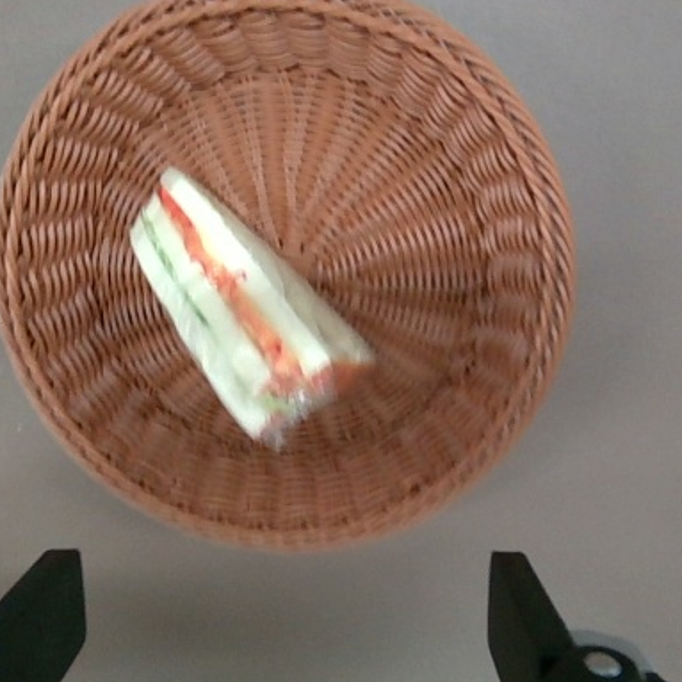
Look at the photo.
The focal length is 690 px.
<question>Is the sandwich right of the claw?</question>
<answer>No</answer>
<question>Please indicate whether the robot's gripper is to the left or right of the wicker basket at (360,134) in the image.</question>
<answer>Left</answer>
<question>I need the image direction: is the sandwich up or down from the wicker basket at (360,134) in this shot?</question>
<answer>Down</answer>
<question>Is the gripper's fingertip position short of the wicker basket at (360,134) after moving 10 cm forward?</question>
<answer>Yes</answer>
